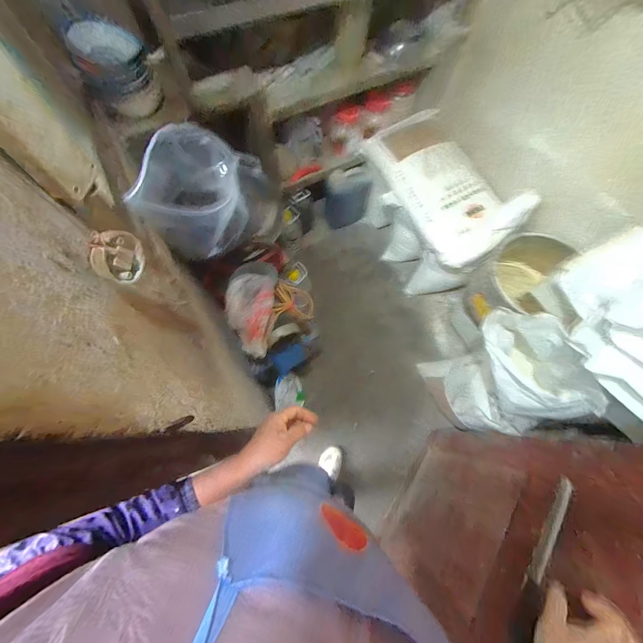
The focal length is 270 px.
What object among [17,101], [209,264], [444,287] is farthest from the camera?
[444,287]

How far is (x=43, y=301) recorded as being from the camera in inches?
8.18

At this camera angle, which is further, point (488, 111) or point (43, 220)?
point (488, 111)

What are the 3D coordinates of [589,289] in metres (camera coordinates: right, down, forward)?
(0.774, -0.092, 0.778)

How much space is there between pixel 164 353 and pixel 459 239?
123.6cm

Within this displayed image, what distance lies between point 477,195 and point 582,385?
859 millimetres

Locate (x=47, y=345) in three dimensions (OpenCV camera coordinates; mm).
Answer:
(-192, 17, 189)

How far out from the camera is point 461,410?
1.132 m

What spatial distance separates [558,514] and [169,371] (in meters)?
0.746

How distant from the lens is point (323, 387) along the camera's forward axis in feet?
4.568

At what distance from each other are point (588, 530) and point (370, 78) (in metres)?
1.493

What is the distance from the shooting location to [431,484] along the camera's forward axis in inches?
39.03

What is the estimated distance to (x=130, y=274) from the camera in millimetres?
312

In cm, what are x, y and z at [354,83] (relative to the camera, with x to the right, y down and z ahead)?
(13.4, -95.0, 107.9)

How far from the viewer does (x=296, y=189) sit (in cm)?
138.3

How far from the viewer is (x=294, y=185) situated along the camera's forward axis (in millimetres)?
1365

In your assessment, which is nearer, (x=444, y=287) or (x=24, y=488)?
(x=24, y=488)

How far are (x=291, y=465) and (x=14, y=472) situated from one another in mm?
656

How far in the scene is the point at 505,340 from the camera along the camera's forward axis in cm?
100.3

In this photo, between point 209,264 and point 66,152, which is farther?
point 209,264

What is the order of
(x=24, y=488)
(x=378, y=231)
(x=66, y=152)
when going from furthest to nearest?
(x=378, y=231) > (x=66, y=152) > (x=24, y=488)

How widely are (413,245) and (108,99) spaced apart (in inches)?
55.21

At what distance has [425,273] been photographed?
1487mm
